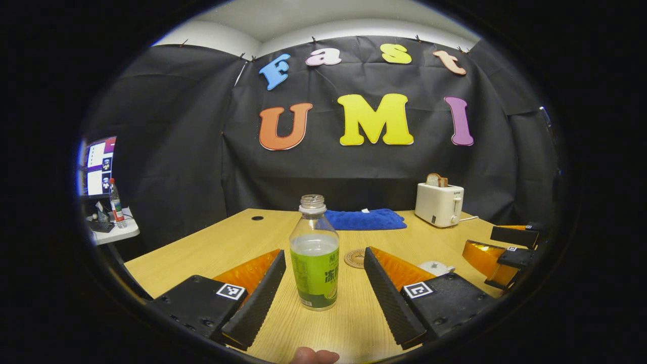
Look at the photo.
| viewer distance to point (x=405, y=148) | 24.7 inches. |
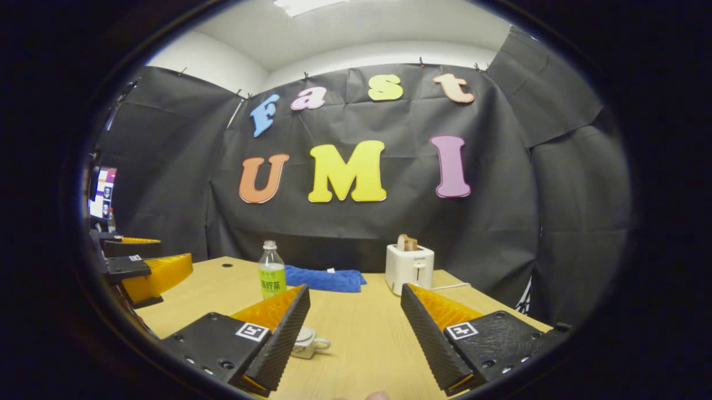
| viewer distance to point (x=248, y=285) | 19.7 inches. |
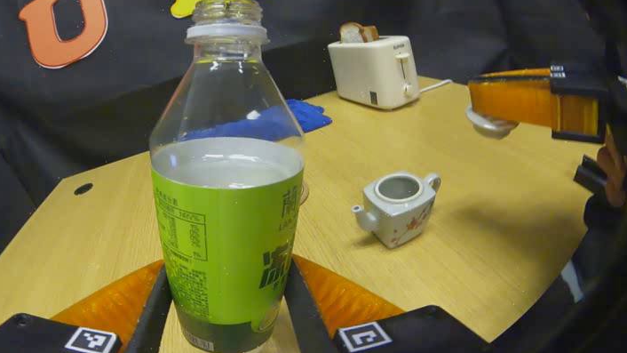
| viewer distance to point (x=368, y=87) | 21.6 inches. |
